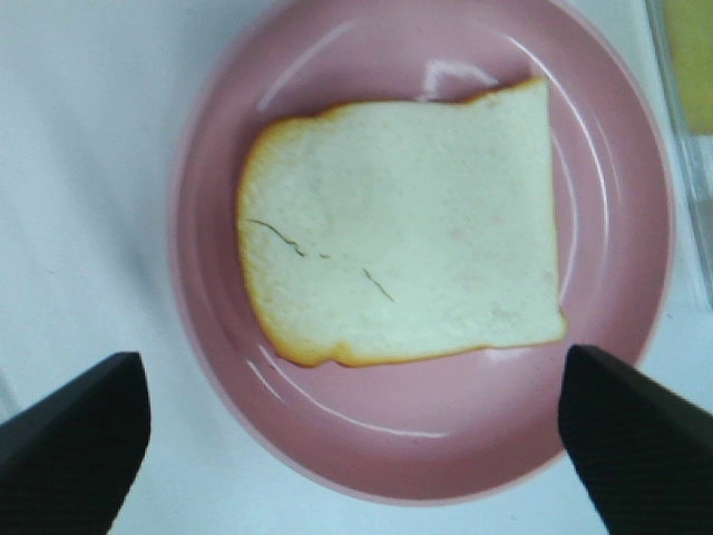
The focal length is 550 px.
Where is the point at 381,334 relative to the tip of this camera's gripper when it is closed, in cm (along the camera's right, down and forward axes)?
(1.1, 0.5, 9.7)

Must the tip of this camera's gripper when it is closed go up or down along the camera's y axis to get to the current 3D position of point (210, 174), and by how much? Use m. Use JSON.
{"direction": "up", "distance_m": 0.057}

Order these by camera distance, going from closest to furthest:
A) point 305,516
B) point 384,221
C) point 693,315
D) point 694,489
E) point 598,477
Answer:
point 694,489, point 598,477, point 384,221, point 305,516, point 693,315

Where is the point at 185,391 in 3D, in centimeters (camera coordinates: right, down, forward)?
(-7.1, 6.2, 23.2)

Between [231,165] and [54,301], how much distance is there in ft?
0.289

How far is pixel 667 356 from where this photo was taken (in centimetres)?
28.2

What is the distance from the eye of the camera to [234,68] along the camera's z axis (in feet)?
0.636

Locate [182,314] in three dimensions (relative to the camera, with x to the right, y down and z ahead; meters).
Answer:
(-0.064, 0.027, 0.206)

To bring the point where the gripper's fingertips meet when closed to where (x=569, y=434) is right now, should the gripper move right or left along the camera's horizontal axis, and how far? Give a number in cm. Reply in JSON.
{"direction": "right", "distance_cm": 4.6}

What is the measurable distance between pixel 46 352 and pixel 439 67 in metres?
0.195

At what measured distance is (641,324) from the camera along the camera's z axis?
0.800ft

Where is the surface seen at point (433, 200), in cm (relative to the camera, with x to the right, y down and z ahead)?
(3.1, -1.7, 21.6)

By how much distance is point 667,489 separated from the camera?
86 mm

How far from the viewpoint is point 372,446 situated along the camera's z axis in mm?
237

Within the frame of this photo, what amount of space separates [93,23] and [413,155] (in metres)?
0.130

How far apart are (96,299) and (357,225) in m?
0.108

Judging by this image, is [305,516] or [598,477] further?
[305,516]

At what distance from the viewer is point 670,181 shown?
0.232 m

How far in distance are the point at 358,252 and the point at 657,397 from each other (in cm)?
12.9

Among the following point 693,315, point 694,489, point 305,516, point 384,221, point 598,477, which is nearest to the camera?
point 694,489

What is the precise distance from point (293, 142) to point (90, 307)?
0.344ft

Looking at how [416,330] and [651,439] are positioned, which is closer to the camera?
[651,439]

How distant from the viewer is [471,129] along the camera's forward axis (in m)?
0.218

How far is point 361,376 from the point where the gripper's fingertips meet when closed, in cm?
12.1

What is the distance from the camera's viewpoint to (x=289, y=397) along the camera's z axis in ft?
0.751

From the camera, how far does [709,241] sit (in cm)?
27.3

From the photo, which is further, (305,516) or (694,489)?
(305,516)
